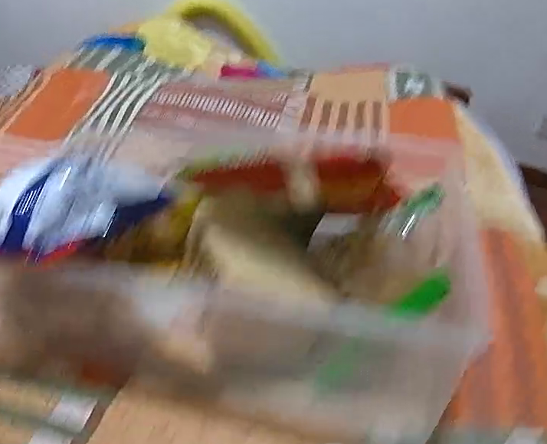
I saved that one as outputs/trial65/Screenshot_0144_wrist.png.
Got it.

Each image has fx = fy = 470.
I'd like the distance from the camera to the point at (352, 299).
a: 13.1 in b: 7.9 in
b
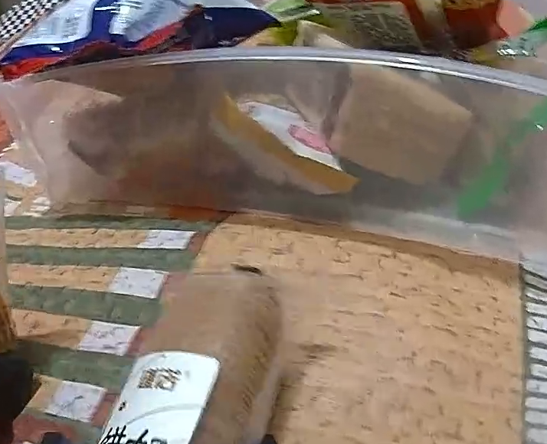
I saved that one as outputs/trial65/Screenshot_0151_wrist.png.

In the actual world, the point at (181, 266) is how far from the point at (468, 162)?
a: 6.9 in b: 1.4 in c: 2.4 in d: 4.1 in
d
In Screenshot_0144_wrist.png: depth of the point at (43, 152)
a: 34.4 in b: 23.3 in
b
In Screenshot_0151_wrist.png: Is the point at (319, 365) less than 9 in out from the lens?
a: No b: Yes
b
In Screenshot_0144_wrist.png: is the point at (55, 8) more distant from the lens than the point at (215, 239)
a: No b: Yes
b
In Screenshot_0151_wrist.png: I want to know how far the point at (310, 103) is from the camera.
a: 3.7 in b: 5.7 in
b
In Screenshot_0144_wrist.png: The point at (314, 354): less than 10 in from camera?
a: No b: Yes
b
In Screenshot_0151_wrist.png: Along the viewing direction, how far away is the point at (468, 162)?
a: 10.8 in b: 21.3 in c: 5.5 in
c
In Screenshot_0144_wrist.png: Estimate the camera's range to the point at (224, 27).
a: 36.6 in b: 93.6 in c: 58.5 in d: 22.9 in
c
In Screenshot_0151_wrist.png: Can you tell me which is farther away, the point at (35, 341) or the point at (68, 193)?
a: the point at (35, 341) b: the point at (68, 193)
b
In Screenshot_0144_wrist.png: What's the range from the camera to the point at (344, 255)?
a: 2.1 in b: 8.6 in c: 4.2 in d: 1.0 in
b
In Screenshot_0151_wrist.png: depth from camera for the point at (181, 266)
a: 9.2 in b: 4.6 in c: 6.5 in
c
